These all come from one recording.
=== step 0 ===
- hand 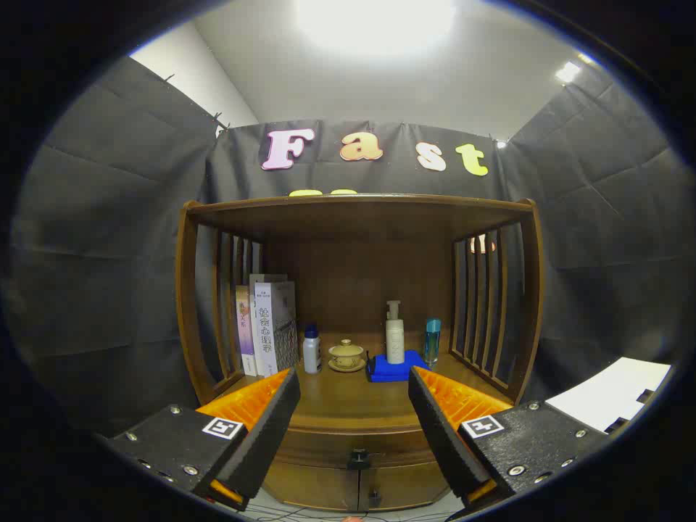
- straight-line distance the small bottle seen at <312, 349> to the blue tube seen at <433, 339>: 0.280 meters
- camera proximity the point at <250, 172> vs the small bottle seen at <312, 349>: The small bottle seen at <312, 349>
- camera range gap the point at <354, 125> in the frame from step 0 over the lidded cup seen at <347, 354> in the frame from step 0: 0.741 meters
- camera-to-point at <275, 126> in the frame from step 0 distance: 1.181 meters
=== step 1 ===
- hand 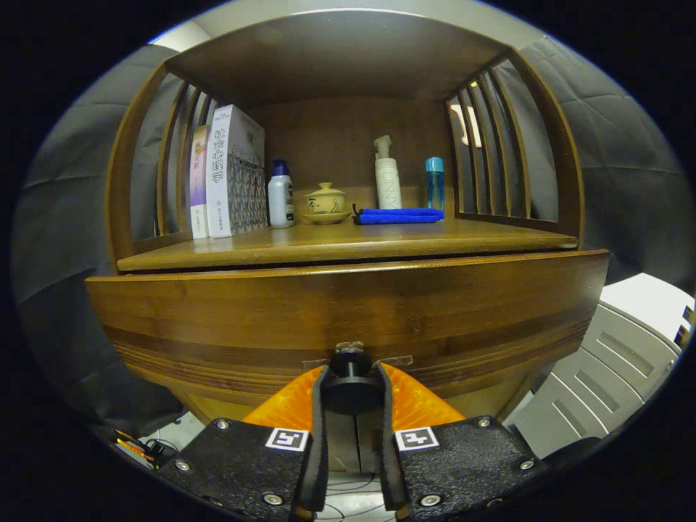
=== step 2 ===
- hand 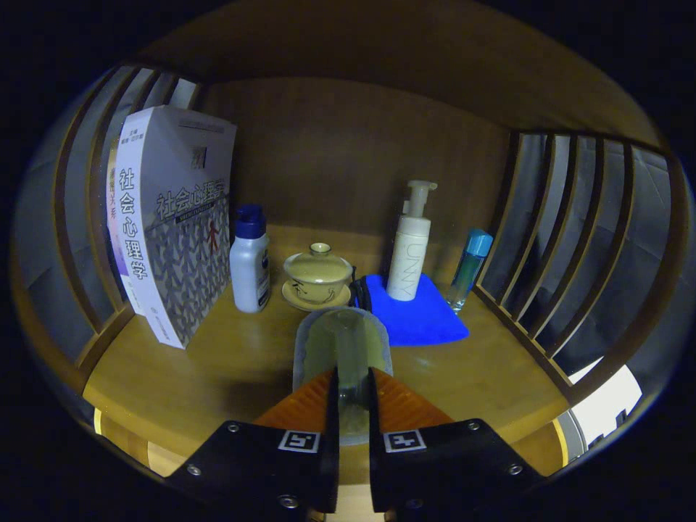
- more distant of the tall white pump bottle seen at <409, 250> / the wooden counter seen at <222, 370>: The tall white pump bottle
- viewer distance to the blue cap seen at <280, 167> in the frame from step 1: 0.366 meters
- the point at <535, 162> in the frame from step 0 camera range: 0.905 meters
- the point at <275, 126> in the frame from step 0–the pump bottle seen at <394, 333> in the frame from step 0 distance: 1.428 meters
